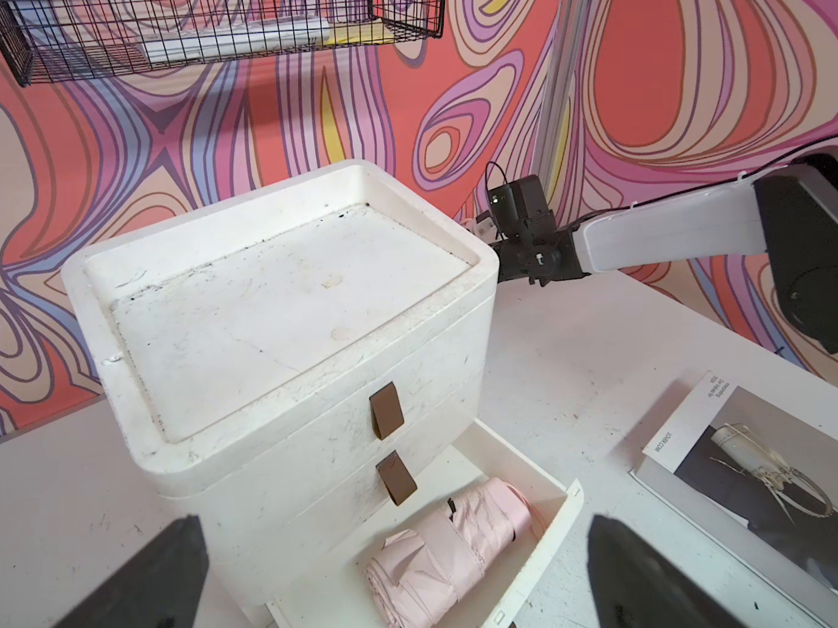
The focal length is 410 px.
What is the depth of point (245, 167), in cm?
56.3
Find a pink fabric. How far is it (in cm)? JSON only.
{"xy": [428, 565], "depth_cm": 34.9}
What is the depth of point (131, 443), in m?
0.20
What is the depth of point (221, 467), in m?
0.21
